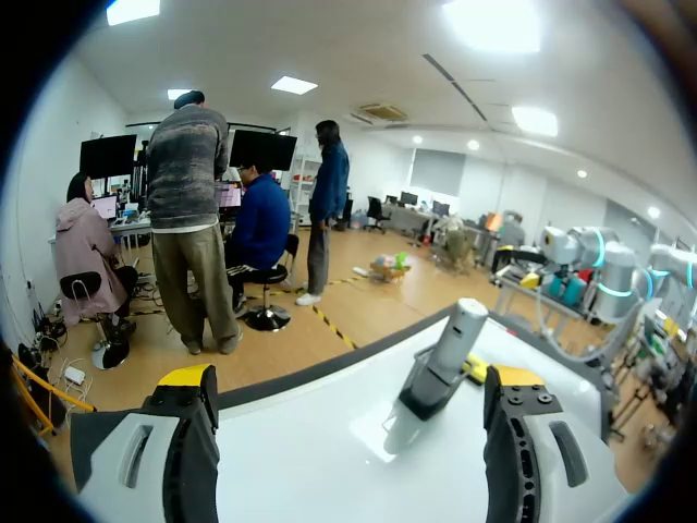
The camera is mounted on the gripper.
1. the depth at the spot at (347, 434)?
It's roughly 265 millimeters from the lens.
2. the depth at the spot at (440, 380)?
It's roughly 269 millimeters from the lens.
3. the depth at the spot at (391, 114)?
It's roughly 3585 millimeters from the lens.
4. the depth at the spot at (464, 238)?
It's roughly 3390 millimeters from the lens.
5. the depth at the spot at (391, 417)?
It's roughly 301 millimeters from the lens.
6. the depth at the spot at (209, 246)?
It's roughly 949 millimeters from the lens.
